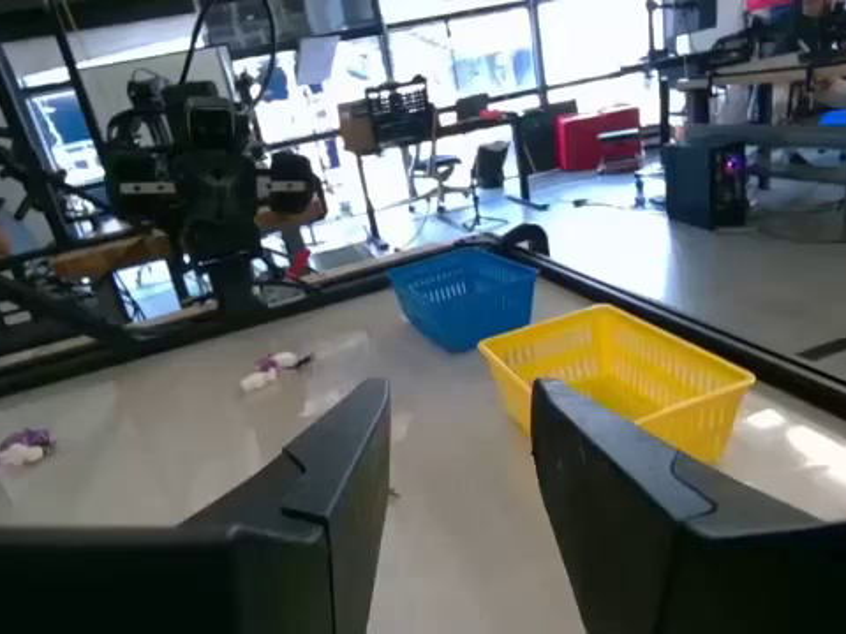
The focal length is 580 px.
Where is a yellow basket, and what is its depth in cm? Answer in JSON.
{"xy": [656, 379], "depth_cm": 39.3}
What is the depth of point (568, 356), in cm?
44.2
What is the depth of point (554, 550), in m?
0.291
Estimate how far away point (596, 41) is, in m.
3.588
